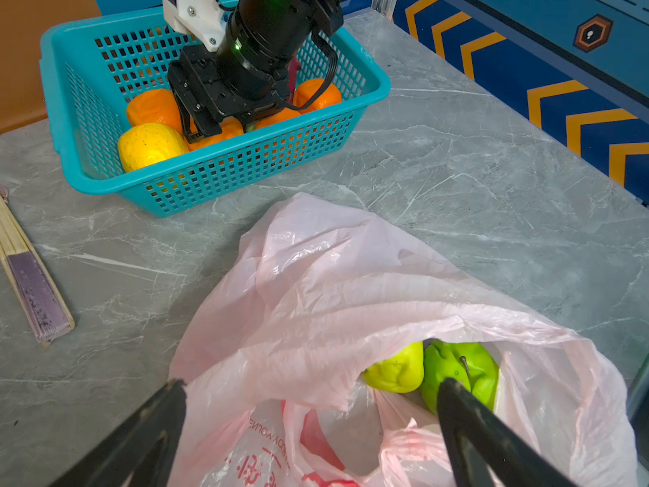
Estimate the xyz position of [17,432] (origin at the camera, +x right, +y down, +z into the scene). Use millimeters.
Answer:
(-268, 155, 229)

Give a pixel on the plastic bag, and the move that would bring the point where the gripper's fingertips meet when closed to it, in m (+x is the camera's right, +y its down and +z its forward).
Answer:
(333, 296), offset (0.010, -0.018, 0.079)

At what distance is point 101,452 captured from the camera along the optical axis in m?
0.06

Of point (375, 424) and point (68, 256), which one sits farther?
point (68, 256)

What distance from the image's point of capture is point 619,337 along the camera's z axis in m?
0.34

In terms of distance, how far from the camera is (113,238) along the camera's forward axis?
314mm

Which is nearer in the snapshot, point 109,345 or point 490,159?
point 109,345

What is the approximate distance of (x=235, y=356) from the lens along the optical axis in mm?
140

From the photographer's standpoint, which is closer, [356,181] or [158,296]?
[158,296]

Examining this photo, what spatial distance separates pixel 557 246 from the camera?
0.39m

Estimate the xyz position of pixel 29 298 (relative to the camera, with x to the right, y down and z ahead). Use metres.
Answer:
(-0.294, 0.051, 0.259)

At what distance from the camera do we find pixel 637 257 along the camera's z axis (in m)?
0.40

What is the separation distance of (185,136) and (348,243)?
0.24 metres

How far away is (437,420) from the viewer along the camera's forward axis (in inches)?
10.16

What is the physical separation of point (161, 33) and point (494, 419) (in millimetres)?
510

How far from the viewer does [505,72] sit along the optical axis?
1.847 feet

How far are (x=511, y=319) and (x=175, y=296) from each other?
12.01 inches

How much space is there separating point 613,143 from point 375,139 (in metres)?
0.43
